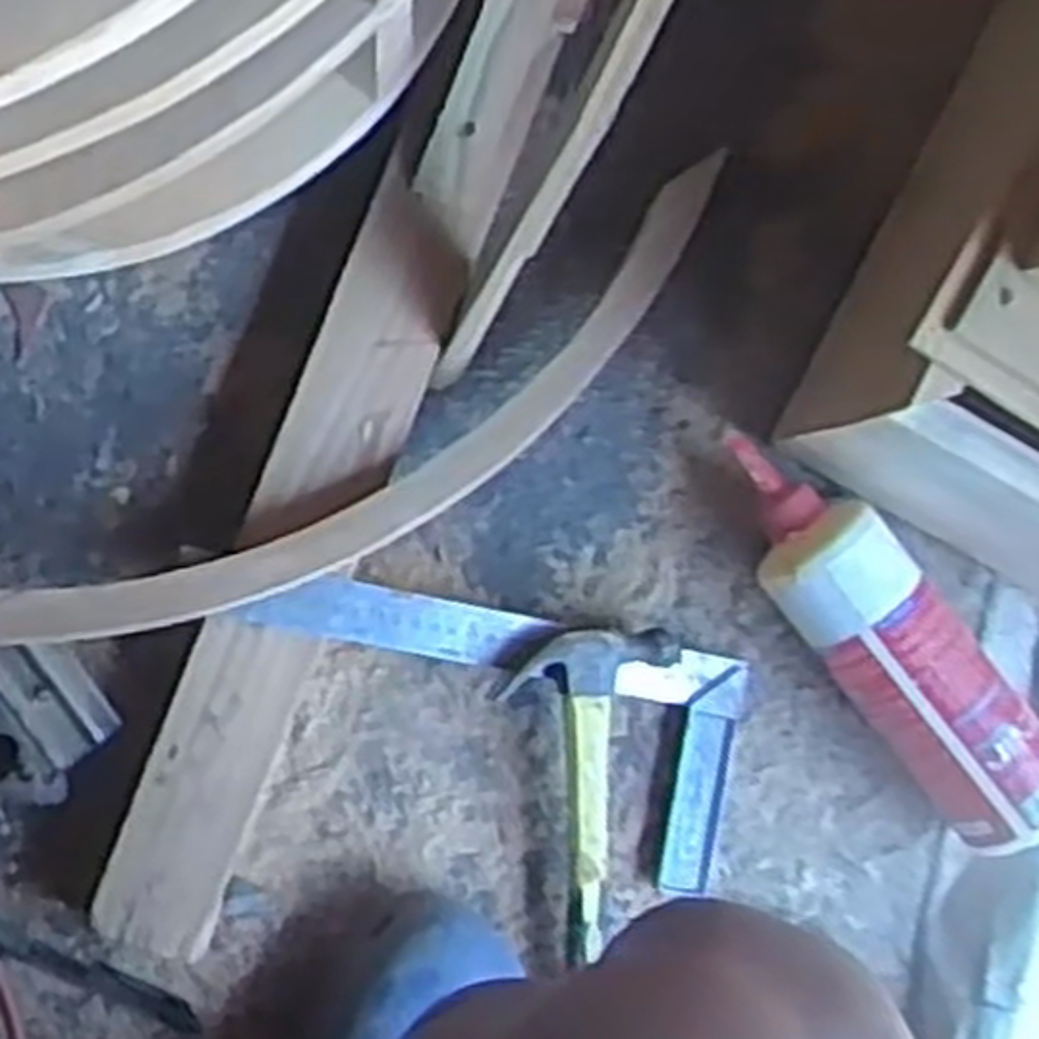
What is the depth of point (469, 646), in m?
0.750
